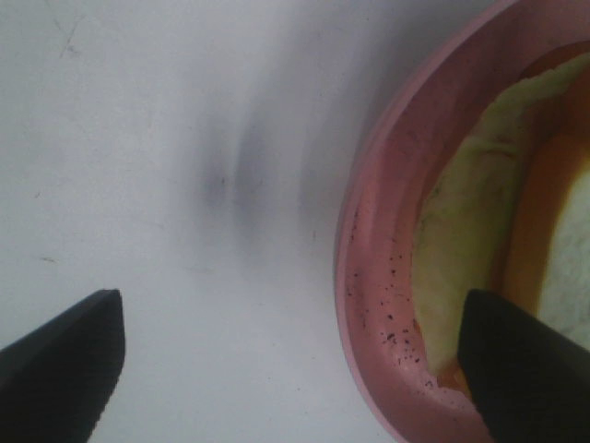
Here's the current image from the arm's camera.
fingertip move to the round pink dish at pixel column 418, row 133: 49 millimeters right, then 34 millimeters up, then 73 millimeters forward.
